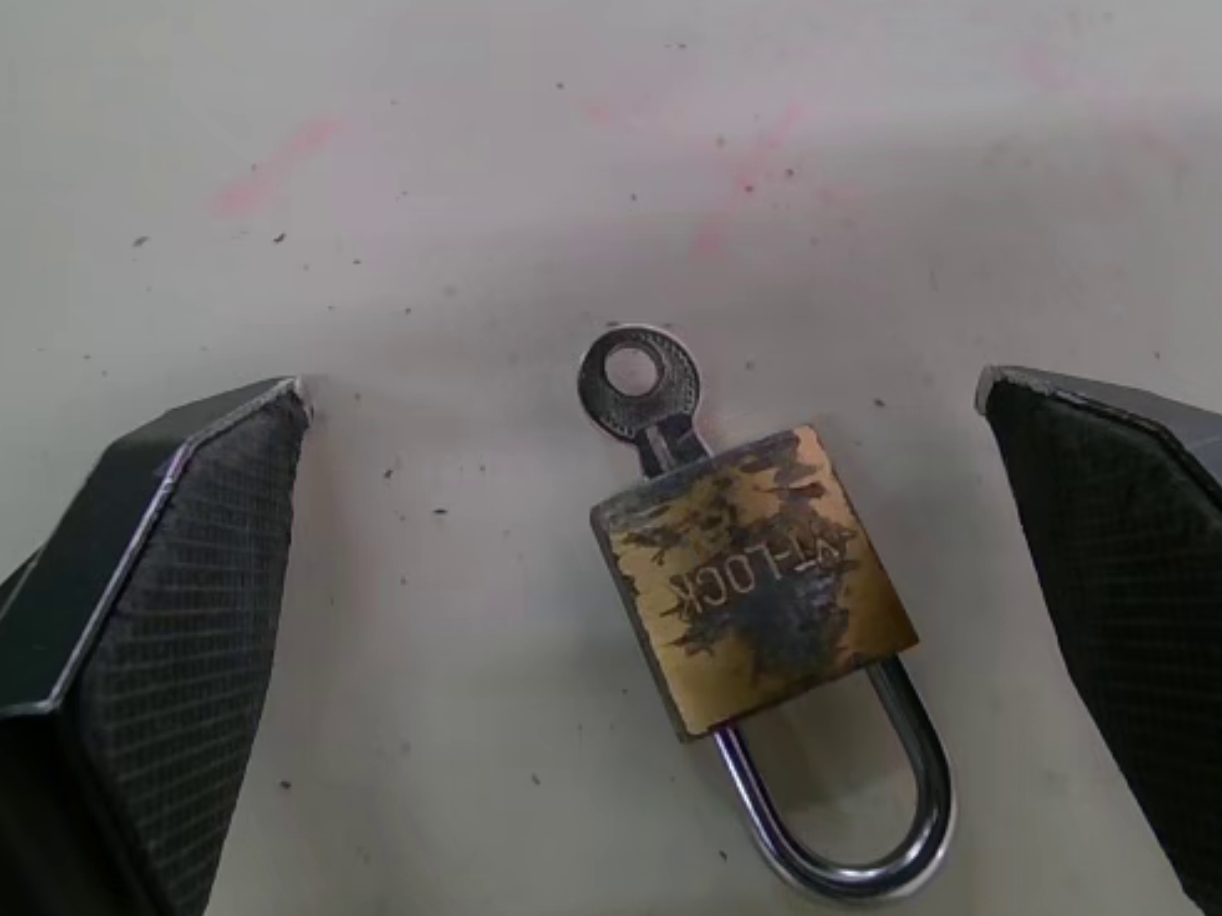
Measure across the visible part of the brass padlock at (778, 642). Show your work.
True size ≈ 6.1 cm
Edges: (646, 328), (886, 897)
Apparent size = √((886 − 646)² + (897 − 328)²) = 618 px
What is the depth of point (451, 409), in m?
0.110
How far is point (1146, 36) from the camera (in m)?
0.135
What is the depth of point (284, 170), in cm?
11.9
